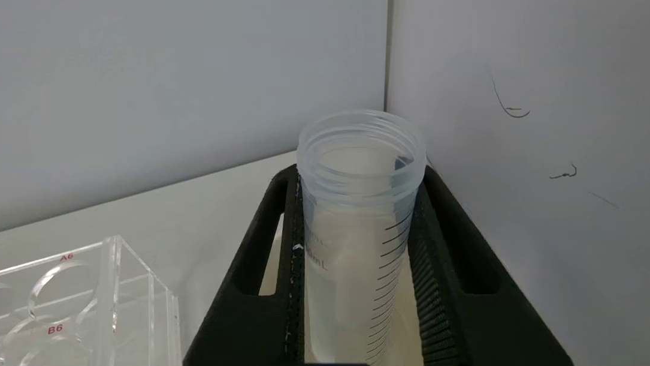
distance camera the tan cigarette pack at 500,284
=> Tan cigarette pack not found.
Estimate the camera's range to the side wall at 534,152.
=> Around 6.9 inches.
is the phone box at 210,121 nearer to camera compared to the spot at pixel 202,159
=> Phone box not visible.
